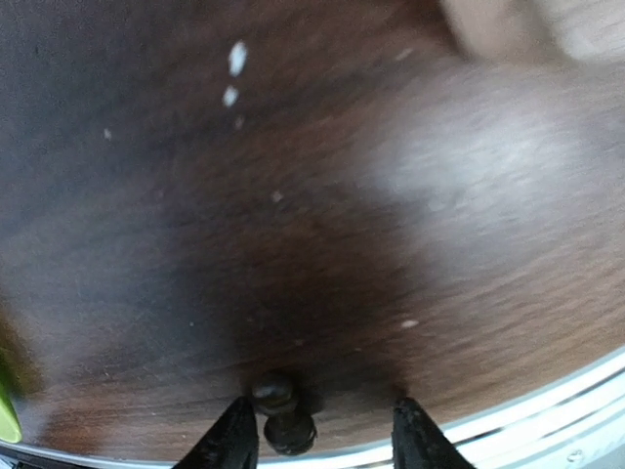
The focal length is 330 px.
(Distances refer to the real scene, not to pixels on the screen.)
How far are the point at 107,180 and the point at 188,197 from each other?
0.068 feet

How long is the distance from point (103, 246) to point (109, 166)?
0.02 metres

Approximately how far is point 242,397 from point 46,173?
0.08 meters

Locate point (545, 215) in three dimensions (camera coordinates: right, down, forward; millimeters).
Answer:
(52, -7, 64)

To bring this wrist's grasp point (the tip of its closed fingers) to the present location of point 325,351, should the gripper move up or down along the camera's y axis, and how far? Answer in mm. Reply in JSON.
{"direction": "up", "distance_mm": 25}

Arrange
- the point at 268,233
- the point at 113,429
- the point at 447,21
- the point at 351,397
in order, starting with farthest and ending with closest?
the point at 113,429, the point at 351,397, the point at 268,233, the point at 447,21

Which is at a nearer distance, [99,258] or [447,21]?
[447,21]

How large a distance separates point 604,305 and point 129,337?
148 mm

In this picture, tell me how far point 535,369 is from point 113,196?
132mm

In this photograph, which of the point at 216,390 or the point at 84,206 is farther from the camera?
the point at 216,390

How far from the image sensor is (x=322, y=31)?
49mm

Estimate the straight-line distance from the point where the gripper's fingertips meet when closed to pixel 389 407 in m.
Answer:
0.02

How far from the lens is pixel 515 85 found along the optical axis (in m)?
0.05

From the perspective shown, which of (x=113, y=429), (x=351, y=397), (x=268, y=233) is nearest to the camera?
(x=268, y=233)

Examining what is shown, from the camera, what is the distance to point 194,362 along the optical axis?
3.42 inches

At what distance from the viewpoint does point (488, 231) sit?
66 millimetres

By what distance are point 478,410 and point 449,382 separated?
25mm

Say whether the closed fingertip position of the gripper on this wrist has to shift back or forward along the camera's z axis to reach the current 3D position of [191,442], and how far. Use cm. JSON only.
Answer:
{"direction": "forward", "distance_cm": 1.8}

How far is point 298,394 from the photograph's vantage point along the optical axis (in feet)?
0.29

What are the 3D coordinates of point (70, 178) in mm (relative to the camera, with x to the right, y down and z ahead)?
(-59, -16, 62)

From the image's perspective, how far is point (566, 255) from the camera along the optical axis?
6.9cm

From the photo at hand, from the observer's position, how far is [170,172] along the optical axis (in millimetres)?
61

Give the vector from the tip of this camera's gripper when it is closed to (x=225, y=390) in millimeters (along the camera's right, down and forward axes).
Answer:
(-31, -8, -1)

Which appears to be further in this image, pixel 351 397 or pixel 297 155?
pixel 351 397

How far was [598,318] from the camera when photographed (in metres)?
0.08

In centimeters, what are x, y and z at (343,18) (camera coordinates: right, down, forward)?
(0.4, -3.9, 4.8)

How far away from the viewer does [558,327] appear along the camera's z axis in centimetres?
8.0
